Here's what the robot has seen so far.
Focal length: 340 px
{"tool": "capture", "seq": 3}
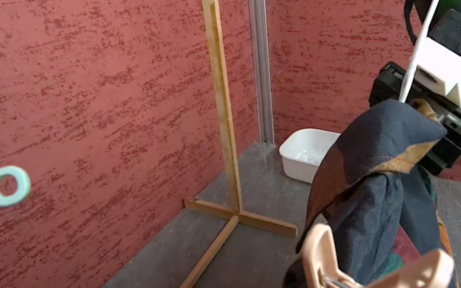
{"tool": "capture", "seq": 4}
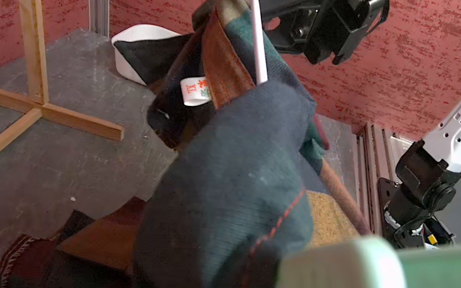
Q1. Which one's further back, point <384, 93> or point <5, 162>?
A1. point <384, 93>

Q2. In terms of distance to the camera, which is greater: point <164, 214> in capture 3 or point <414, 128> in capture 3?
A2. point <164, 214> in capture 3

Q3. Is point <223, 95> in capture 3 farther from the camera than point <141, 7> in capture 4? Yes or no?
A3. no

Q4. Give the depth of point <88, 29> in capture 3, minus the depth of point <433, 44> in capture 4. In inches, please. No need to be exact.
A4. -6

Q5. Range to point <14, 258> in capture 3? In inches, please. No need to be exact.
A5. 21

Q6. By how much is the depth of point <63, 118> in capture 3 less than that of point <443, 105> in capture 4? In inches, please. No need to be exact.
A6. 9

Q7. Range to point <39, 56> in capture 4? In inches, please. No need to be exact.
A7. 21

